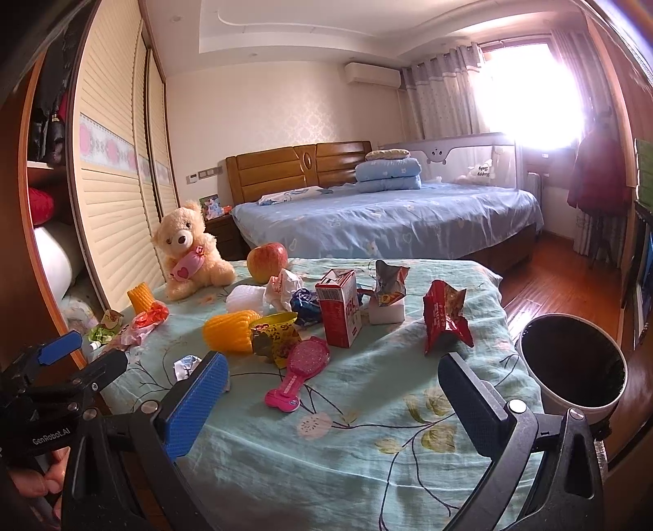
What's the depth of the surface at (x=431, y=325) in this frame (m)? 0.26 metres
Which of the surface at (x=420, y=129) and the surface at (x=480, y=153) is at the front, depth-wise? the surface at (x=480, y=153)
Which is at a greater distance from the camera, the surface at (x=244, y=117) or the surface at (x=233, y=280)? the surface at (x=244, y=117)
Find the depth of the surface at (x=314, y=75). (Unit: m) 2.31 metres
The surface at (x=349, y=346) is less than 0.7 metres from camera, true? yes
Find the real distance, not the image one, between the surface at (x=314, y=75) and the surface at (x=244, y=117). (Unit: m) 1.05 metres
